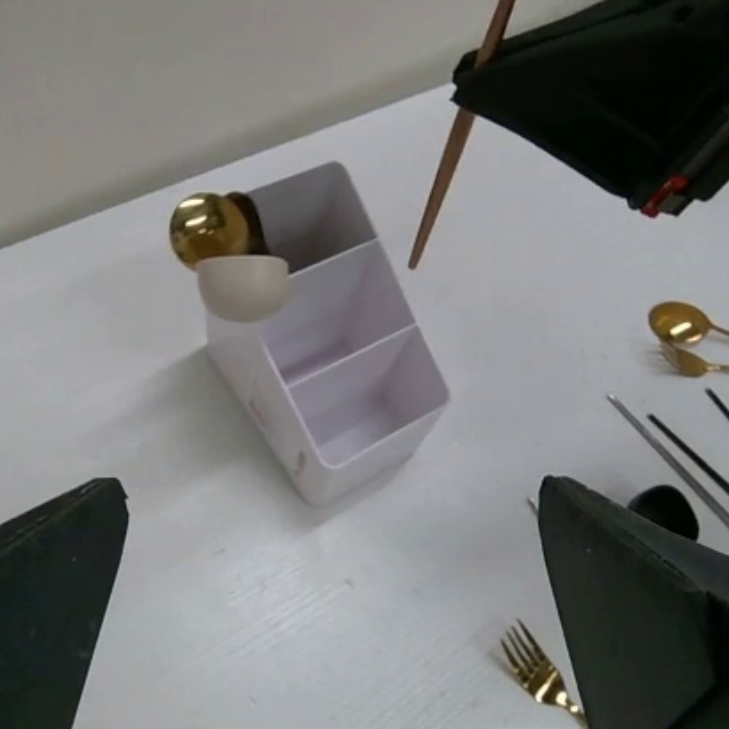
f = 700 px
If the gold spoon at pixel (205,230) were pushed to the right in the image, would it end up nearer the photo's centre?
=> yes
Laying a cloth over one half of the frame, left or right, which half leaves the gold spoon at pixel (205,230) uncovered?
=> right
